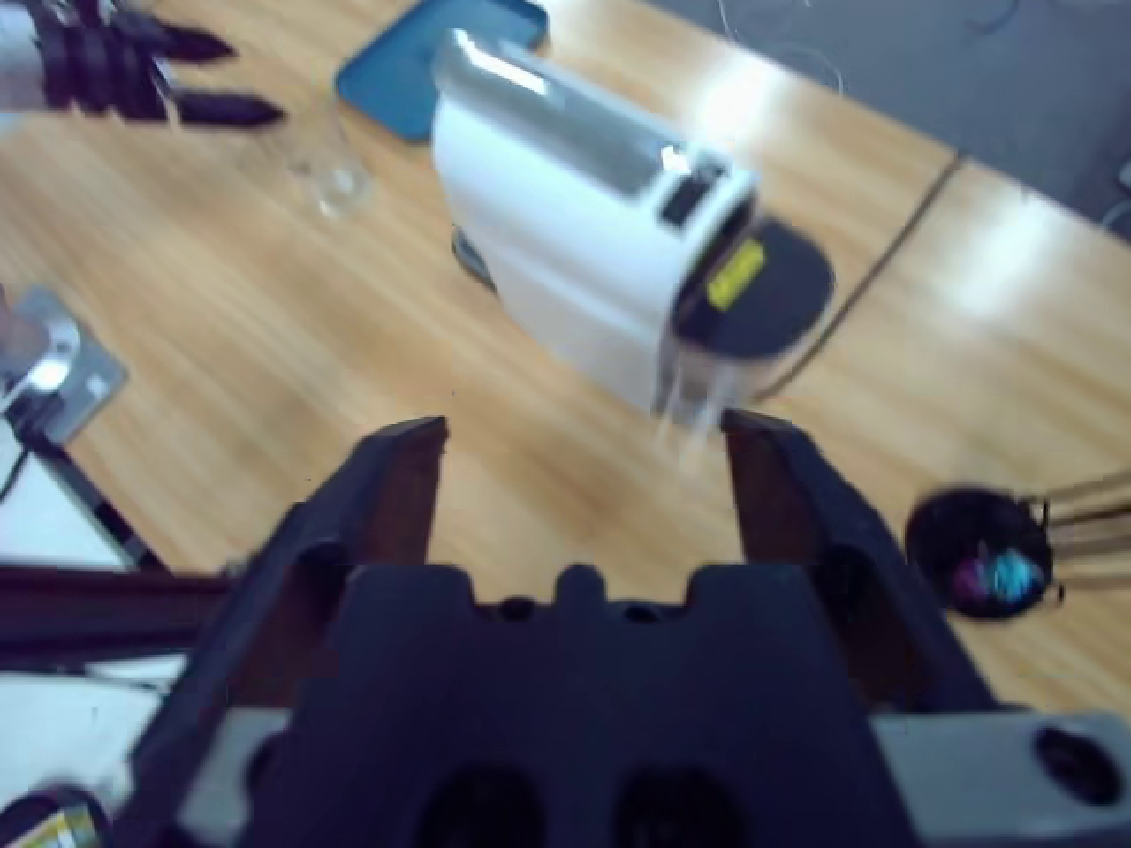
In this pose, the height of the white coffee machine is 0.221 m.
